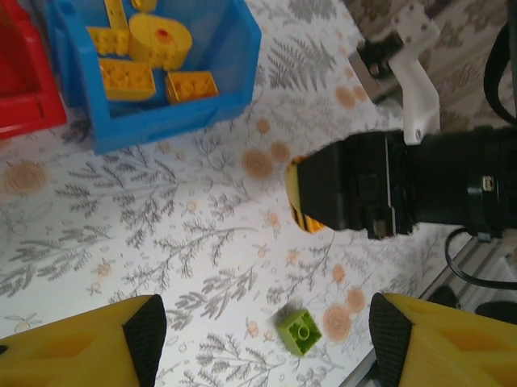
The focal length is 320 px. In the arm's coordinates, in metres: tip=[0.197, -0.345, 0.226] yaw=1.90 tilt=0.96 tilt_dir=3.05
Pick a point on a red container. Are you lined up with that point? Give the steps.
Red container: at (31, 106)
Where the gripper would land if it went straight down: (141, 319)
Error right in the picture ≈ -0.107 m
Error up in the picture ≈ 0.148 m
Picture right, in the arm's axes = (cos(yaw), sin(yaw)) = (cos(1.90), sin(1.90)) = (-0.323, 0.946)
Picture up, in the arm's axes = (-sin(yaw), cos(yaw)) = (-0.946, -0.323)
Move = error right × picture right + error up × picture up = -0.107 × (-0.323, 0.946) + 0.148 × (-0.946, -0.323) = (-0.105, -0.149) m
Target = tip + move = (0.197, -0.345) + (-0.105, -0.149) = (0.092, -0.494) m
Distance to move = √((-0.105)² + (-0.149)²) = 0.182 m
Lined up (within 0.02 m)? 0.182 ≥ 0.02, so no
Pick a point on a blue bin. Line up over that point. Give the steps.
Blue bin: at (224, 31)
Where the gripper would land if it went straight down: (141, 319)
Error right in the picture ≈ 0.027 m
Error up in the picture ≈ 0.253 m
Picture right, in the arm's axes = (cos(yaw), sin(yaw)) = (cos(1.90), sin(1.90)) = (-0.323, 0.946)
Picture up, in the arm's axes = (-sin(yaw), cos(yaw)) = (-0.946, -0.323)
Move = error right × picture right + error up × picture up = 0.027 × (-0.323, 0.946) + 0.253 × (-0.946, -0.323) = (-0.248, -0.056) m
Target = tip + move = (0.197, -0.345) + (-0.248, -0.056) = (-0.051, -0.401) m
Distance to move = √((-0.248)² + (-0.056)²) = 0.254 m
Already lined up (within 0.02 m)? 0.254 ≥ 0.02, so no
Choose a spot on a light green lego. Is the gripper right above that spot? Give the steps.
Light green lego: at (299, 330)
Where the gripper would land if it went straight down: (141, 319)
Error right in the picture ≈ 0.146 m
Error up in the picture ≈ -0.011 m
Picture right, in the arm's axes = (cos(yaw), sin(yaw)) = (cos(1.90), sin(1.90)) = (-0.323, 0.946)
Picture up, in the arm's axes = (-sin(yaw), cos(yaw)) = (-0.946, -0.323)
Move = error right × picture right + error up × picture up = 0.146 × (-0.323, 0.946) + (-0.011) × (-0.946, -0.323) = (-0.037, 0.142) m
Target = tip + move = (0.197, -0.345) + (-0.037, 0.142) = (0.160, -0.203) m
Distance to move = √((-0.037)² + 0.142²) = 0.147 m
Lined up (within 0.02 m)? 0.147 ≥ 0.02, so no
